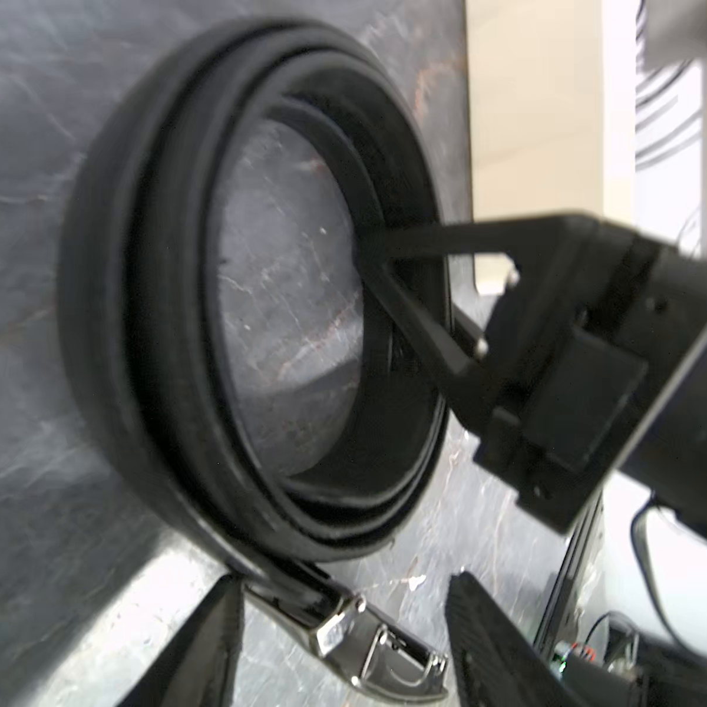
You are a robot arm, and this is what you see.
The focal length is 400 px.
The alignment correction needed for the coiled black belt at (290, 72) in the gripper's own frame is 0.013 m to the left and 0.102 m up.
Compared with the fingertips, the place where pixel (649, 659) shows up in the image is lower.
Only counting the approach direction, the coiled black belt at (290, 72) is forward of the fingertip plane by 0.050 m.
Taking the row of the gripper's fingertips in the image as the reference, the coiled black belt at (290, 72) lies above it.
